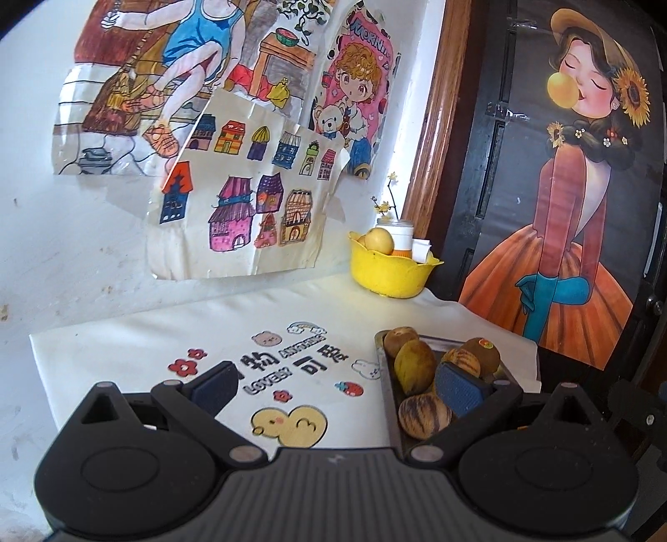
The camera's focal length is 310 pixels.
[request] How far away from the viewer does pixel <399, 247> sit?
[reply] Close to 629 millimeters.
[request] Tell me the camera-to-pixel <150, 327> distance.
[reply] About 326 millimeters.
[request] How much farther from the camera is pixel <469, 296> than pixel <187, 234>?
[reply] 545 millimeters.
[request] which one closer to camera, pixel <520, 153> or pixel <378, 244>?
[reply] Closer: pixel <378, 244>
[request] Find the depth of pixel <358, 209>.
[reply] It's about 713 millimeters away.
